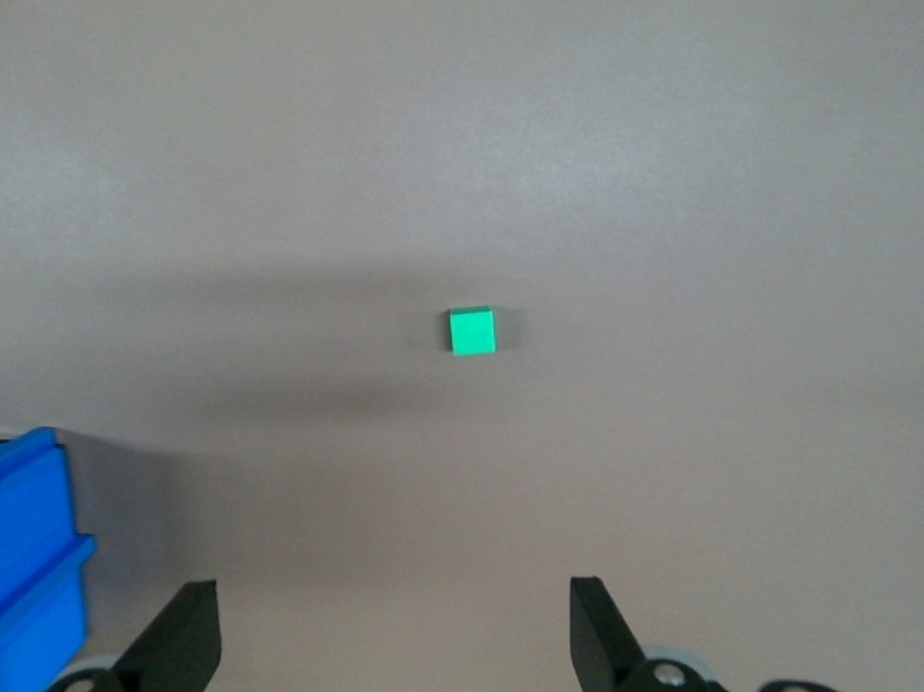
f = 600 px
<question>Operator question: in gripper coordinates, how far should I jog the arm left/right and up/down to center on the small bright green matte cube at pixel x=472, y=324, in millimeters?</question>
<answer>You'd move 46 millimeters to the right and 60 millimeters up.</answer>
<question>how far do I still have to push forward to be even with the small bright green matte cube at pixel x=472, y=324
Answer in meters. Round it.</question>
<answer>0.35 meters more.</answer>
